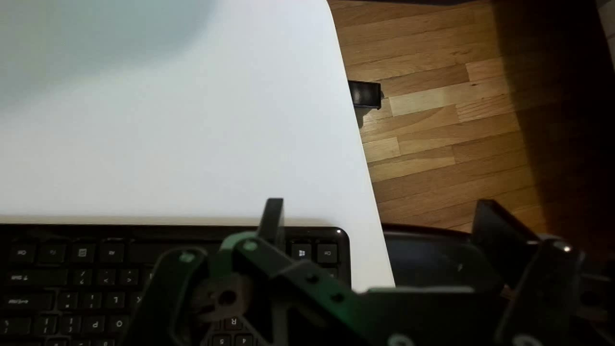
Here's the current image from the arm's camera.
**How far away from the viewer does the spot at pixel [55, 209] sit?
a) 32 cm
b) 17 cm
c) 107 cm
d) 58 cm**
a

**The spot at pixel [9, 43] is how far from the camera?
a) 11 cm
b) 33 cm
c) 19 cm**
b

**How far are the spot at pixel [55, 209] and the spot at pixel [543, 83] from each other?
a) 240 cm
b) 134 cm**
b

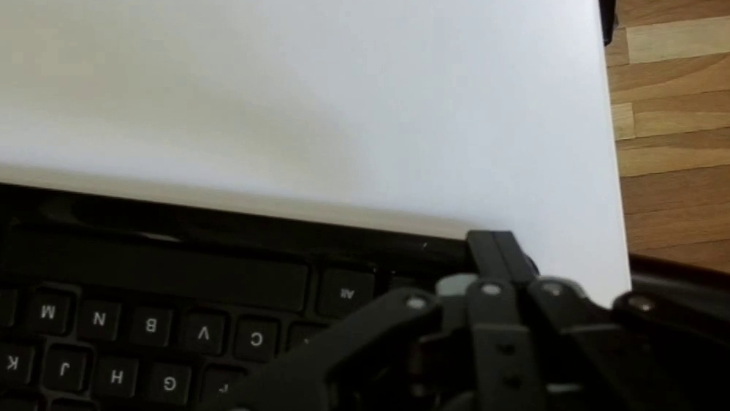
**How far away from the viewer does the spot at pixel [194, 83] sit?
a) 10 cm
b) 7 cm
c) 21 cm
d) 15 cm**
c

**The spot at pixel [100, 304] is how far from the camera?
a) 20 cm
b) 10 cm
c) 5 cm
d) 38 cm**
a

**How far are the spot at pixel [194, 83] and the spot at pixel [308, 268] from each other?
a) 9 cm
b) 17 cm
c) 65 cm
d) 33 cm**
a

